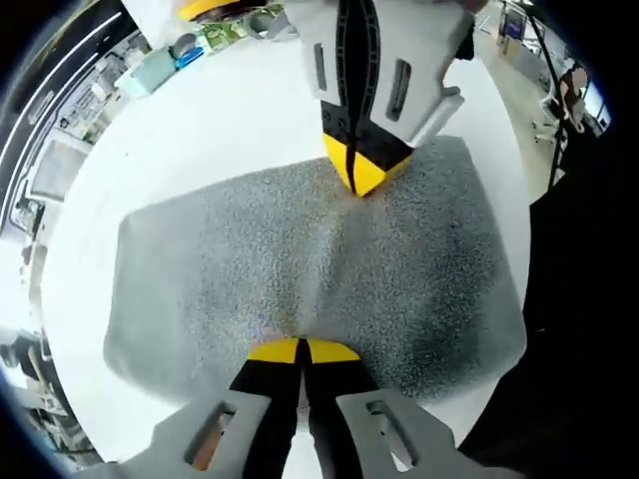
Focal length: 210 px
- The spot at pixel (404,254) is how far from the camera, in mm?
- 122 mm
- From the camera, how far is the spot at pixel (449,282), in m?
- 0.110 m
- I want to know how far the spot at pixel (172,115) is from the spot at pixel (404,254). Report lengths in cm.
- 41.0 cm
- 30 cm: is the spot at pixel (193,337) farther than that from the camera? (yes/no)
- No
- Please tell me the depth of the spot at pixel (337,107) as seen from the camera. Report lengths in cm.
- 9.0 cm
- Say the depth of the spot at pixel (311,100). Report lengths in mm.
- 195 mm
